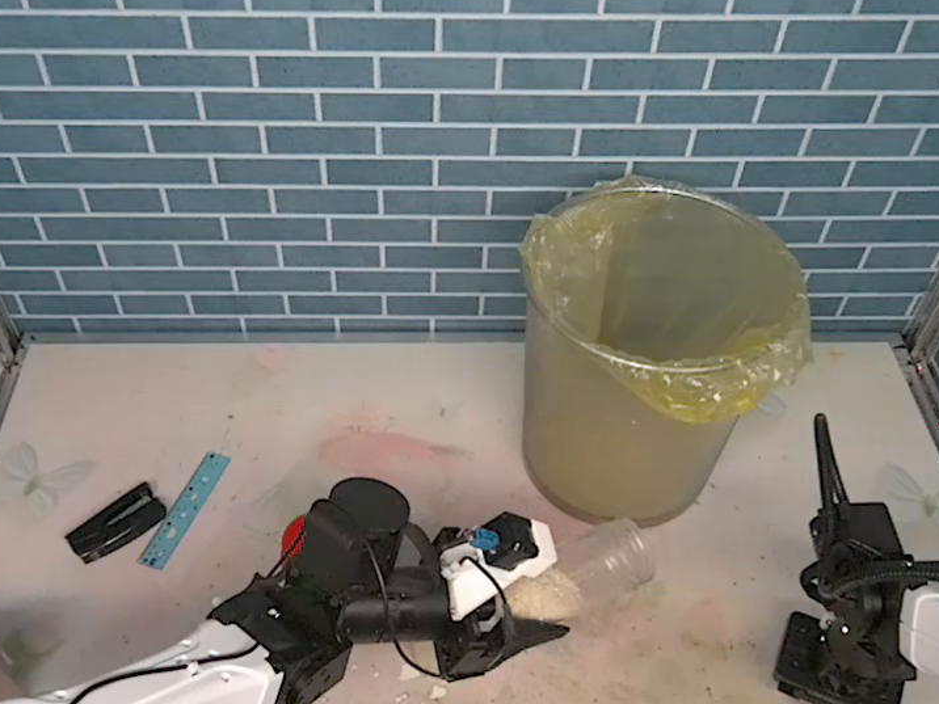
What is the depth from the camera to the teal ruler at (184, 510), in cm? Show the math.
Edges: (149, 568), (220, 453)
True size ≈ 15.5 cm
Apparent size = √((220 - 149)² + (568 - 453)²) = 135 px
Focal length ≈ 970 px
Distance from the camera = focal length × true size / apparent size = 970 × 15.5 / 135 = 111.4 cm
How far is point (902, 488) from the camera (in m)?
1.10
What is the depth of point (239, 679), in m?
0.58
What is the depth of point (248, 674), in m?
0.59
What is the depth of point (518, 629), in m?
0.71
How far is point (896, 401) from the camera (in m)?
1.19
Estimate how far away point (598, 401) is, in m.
0.87
